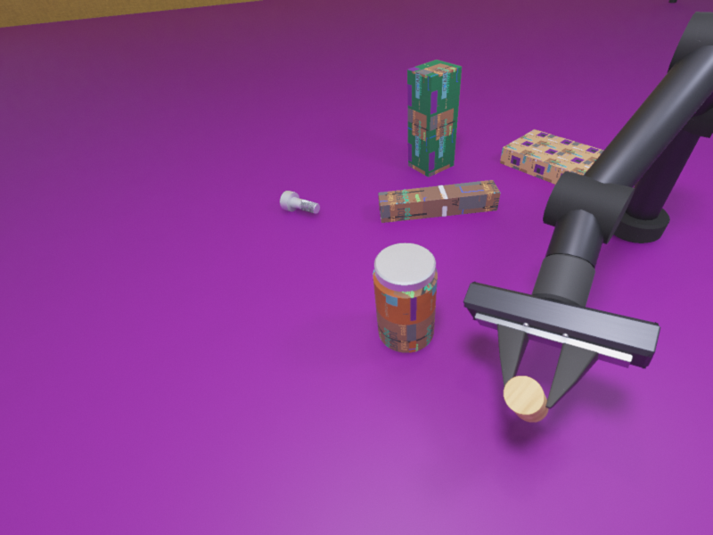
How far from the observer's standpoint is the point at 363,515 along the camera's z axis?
0.37 m

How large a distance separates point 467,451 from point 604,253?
15.43 inches

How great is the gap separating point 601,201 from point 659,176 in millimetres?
258

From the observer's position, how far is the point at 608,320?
1.086ft

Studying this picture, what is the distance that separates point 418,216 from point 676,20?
155.7 centimetres

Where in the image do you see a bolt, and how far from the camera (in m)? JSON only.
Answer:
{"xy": [295, 203], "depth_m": 0.740}

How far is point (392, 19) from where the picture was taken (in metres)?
1.92

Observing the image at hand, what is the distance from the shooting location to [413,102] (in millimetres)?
743

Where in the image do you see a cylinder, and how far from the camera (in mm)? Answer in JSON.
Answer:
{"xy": [526, 399], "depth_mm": 332}

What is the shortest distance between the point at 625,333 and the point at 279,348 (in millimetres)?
391

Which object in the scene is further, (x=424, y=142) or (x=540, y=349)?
(x=424, y=142)

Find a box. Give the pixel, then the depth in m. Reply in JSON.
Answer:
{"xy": [438, 201], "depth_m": 0.680}

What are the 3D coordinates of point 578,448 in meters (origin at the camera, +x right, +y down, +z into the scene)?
(0.229, 0.186, 0.396)

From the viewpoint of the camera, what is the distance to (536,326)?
36.0 centimetres

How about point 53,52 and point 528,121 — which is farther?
point 53,52

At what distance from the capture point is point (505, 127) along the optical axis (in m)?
0.94

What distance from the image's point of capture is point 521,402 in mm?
332

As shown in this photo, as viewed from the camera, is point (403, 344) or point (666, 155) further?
point (666, 155)

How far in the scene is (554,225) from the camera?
41.9 centimetres

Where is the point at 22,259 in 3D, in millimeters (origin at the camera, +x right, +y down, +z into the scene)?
(-637, -14, 735)
